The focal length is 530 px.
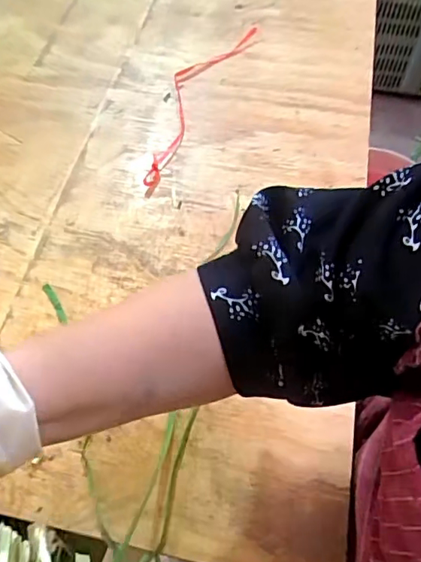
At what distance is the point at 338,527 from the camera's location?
0.378 metres

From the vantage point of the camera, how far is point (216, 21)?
0.763 m

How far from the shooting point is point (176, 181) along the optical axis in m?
0.559

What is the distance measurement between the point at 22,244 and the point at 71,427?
297mm

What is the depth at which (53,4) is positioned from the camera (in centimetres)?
73.7

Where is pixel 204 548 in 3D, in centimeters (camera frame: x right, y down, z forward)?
(-0.5, 18.7, 37.0)

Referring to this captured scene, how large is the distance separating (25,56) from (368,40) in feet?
1.523

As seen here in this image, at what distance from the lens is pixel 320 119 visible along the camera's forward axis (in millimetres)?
620

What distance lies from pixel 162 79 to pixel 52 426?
1.731 ft

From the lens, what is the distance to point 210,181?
56.2 cm

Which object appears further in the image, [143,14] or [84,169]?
[143,14]

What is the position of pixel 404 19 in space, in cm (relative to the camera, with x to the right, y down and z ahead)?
(49.1, -66.5, 135.3)

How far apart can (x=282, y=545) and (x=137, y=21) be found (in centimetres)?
69.3

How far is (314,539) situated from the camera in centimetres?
37.4

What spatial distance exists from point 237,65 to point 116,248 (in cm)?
33.4

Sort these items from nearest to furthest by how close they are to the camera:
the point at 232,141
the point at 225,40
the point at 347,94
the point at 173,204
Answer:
the point at 173,204 → the point at 232,141 → the point at 347,94 → the point at 225,40

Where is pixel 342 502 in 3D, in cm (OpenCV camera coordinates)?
(9.5, 16.0, 38.6)

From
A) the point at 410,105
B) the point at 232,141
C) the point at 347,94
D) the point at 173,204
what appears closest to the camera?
the point at 173,204

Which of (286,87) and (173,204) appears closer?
(173,204)

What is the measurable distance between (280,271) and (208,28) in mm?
592

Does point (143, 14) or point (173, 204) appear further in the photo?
point (143, 14)

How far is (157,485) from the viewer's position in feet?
1.272

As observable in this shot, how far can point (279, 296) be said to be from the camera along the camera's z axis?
0.277 metres
